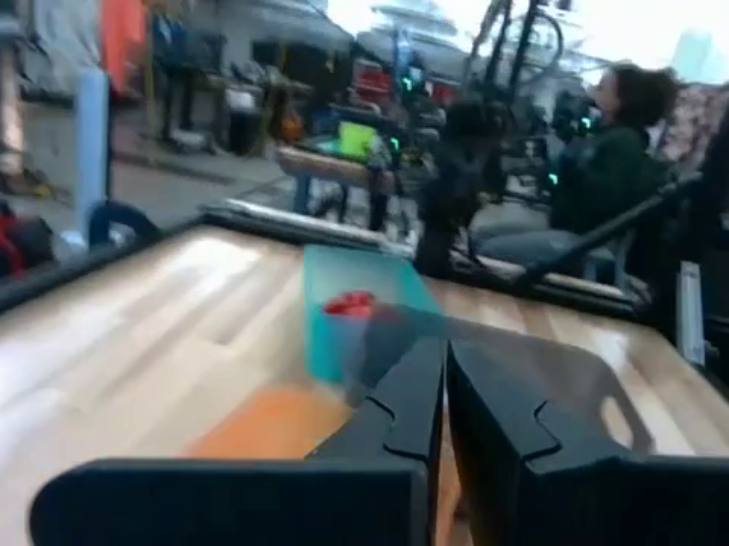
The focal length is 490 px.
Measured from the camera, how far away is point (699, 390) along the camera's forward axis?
1.803 ft

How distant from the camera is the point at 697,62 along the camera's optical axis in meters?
3.629

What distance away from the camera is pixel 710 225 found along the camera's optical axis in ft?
2.200

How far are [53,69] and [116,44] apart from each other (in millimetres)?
545

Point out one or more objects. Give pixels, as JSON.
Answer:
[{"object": "seated person", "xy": [617, 144]}]

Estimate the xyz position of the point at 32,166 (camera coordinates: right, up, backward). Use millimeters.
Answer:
(-2432, 788, -3804)

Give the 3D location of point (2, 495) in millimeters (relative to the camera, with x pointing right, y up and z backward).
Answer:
(-198, -122, -284)

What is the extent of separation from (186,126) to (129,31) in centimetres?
90.8

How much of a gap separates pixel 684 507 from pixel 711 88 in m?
4.477

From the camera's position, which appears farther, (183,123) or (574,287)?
(183,123)

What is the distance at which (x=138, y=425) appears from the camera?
1.153ft

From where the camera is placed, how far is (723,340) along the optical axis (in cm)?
71.9

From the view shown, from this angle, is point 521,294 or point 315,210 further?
point 315,210

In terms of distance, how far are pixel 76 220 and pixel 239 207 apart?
2819mm

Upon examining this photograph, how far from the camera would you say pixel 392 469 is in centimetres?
3.4

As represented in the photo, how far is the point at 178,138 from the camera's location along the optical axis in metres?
5.005

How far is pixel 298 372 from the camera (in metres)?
0.449
